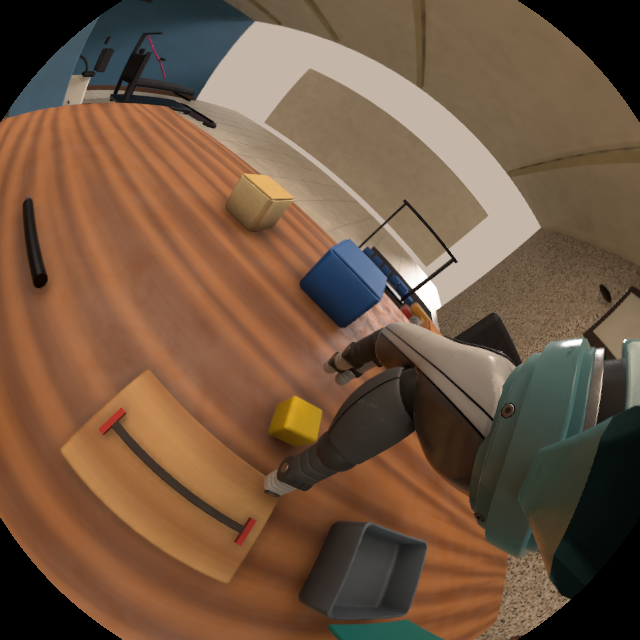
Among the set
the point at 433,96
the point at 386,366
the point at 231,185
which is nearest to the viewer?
the point at 386,366

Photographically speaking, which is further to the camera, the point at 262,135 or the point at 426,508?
the point at 262,135

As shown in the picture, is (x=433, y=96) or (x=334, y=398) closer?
(x=334, y=398)

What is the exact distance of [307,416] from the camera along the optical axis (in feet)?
0.531

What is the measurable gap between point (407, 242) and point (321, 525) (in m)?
8.082

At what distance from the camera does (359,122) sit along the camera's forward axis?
551.7cm

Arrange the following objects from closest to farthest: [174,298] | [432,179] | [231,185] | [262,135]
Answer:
1. [174,298]
2. [231,185]
3. [262,135]
4. [432,179]

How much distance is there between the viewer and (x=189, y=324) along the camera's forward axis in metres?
0.170

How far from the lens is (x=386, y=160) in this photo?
5.952m

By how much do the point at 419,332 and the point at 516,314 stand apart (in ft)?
10.773

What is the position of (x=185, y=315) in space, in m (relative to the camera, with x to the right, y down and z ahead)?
(-0.116, -0.004, 0.172)

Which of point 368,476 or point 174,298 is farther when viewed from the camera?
point 368,476

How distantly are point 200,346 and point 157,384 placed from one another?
5.4cm

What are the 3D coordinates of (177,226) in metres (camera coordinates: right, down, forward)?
(-0.168, -0.110, 0.214)

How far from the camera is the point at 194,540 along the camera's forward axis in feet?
0.238

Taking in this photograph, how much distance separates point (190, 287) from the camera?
0.189 meters

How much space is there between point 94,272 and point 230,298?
14.1 centimetres

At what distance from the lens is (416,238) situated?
22.617 feet

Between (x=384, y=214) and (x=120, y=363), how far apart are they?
26.394 ft

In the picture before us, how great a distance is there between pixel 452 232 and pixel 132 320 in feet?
26.950

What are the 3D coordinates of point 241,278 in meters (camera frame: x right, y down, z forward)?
(-0.088, -0.046, 0.241)

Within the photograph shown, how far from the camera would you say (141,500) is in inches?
2.74

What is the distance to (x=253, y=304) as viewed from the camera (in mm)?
232
